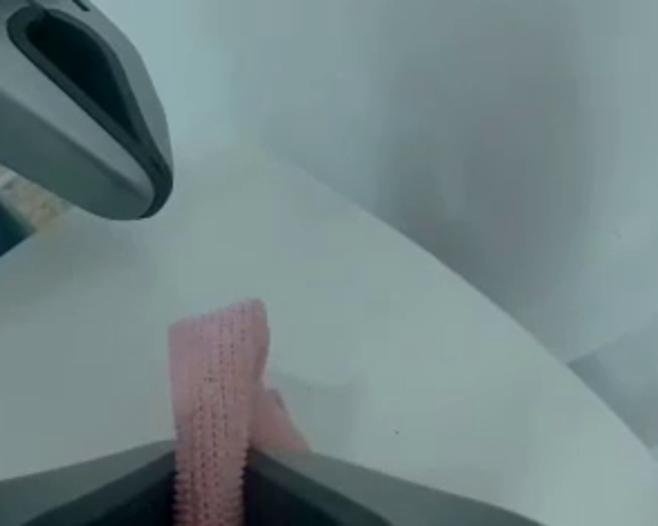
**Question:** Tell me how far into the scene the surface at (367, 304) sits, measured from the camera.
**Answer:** 20.0 cm

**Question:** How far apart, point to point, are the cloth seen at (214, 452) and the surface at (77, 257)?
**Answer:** 14.9 cm

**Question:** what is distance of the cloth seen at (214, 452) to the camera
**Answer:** 7.4 cm

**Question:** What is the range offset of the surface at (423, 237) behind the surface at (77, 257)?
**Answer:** 26.1 cm

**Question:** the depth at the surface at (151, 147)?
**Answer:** 10.7 cm

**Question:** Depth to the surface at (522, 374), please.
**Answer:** 20.9 cm

